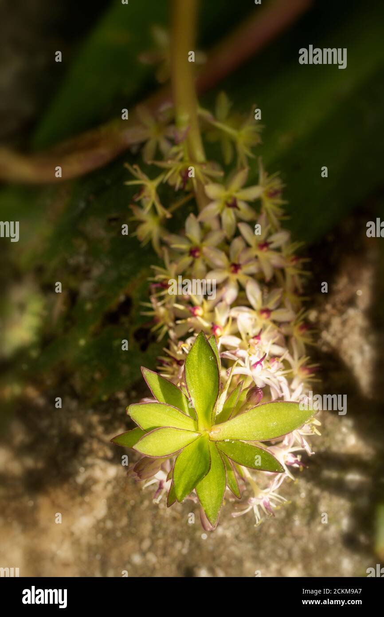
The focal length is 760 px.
[INFO] the green bract leaf at 262,422 tip-to-tip length (cm): 3.7
[INFO] width of the green bract leaf at 262,422 (cm): 1.2
[INFO] the star-shaped flower at 230,202 width, estimated (cm): 2.6
[INFO] the green leafy bract crown width (real) (cm): 5.9
